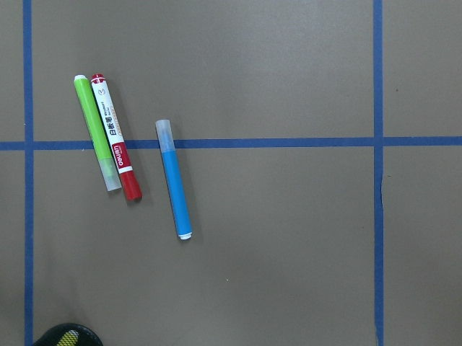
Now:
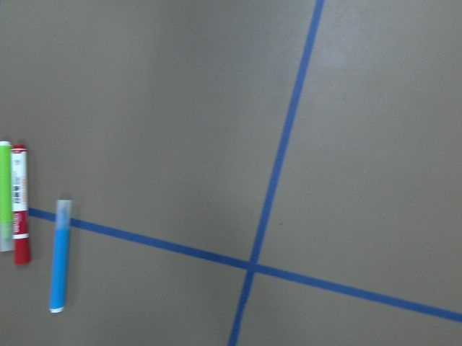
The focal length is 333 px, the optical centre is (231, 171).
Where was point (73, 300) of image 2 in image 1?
[200, 224]
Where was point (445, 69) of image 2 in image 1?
out of view
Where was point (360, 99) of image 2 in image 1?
out of view
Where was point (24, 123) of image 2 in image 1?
[98, 50]
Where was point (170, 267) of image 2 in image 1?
[294, 163]
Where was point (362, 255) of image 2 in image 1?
out of view
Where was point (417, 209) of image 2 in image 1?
out of view
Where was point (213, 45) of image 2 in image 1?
out of view
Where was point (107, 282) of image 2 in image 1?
[231, 195]
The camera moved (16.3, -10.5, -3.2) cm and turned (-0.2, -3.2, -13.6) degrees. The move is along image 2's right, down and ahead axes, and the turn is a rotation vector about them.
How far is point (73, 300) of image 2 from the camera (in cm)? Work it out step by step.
Same point in image 1: (200, 224)
Lens distortion: small
Without the rotation = (200, 224) rotated by (0.2, 3.2, 13.6) degrees = (207, 216)
Shift in x = 207 - 73 = 134 px
Pixels from centre = 207 - 231 = -24 px
Depth = (focal length * move right - pixels from centre * move ahead) / shift = (333 * 16.3 - (-24) * (-3.2)) / 134 = (5427.9 - 76.8) / 134 = 5351.1 / 134 = 39.9 cm
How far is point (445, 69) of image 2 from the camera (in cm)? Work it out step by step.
Same point in image 1: out of view, so can't triangulate
Depth ~ 39.0 cm
